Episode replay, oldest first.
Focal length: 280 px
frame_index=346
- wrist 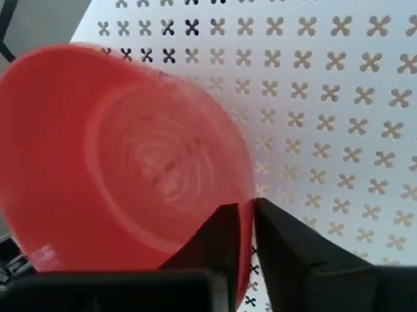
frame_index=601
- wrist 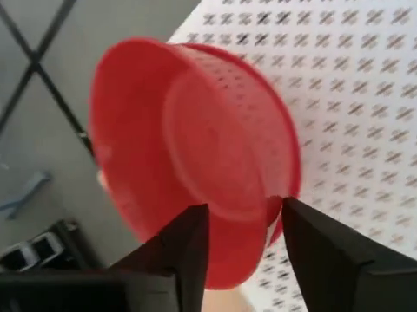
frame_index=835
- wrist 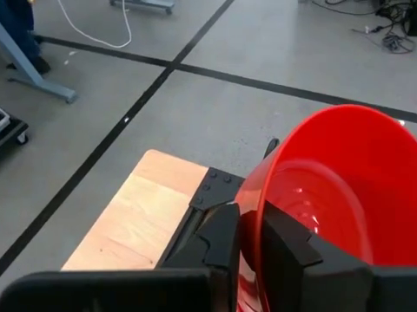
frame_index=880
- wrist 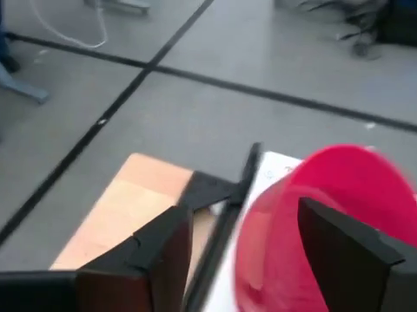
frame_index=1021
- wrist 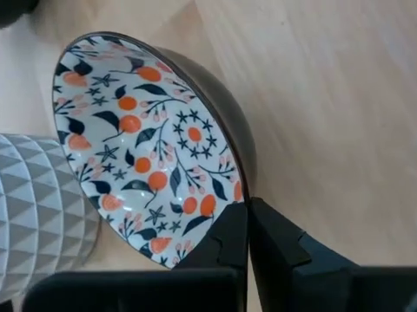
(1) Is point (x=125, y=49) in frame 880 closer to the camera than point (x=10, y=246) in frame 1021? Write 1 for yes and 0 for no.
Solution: 0
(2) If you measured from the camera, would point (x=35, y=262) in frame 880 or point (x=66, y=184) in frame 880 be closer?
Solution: point (x=35, y=262) in frame 880
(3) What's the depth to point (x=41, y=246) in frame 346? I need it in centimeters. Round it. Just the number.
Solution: 13
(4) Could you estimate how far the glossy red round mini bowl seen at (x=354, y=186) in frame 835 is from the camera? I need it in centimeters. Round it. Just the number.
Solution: 15
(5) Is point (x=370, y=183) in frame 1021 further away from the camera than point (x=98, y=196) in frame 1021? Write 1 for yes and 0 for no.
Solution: 0
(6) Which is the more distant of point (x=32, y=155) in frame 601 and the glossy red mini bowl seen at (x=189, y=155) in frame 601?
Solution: point (x=32, y=155) in frame 601
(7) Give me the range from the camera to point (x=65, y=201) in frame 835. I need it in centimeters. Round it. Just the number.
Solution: 130
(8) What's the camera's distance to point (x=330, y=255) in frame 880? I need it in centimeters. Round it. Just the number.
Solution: 8
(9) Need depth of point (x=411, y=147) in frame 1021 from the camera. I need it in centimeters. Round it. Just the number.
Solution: 12
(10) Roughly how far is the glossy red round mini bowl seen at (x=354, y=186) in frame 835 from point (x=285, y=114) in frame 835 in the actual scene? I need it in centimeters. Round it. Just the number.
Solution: 146
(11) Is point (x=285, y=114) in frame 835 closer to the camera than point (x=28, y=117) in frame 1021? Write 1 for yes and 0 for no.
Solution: 0
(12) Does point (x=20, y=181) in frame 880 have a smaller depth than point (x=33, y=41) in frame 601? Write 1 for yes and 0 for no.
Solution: 1
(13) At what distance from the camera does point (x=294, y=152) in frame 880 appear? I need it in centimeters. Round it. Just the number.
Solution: 143
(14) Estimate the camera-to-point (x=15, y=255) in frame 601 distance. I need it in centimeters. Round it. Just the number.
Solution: 124
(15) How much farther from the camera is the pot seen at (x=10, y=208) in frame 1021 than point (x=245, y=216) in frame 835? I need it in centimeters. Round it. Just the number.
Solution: 8
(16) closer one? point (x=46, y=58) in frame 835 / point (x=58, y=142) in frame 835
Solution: point (x=58, y=142) in frame 835
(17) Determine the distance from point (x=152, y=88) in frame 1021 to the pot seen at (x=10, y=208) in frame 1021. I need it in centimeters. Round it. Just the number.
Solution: 12
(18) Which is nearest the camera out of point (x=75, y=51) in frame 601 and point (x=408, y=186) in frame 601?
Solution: point (x=408, y=186) in frame 601
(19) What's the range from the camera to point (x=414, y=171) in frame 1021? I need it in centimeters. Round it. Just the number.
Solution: 12
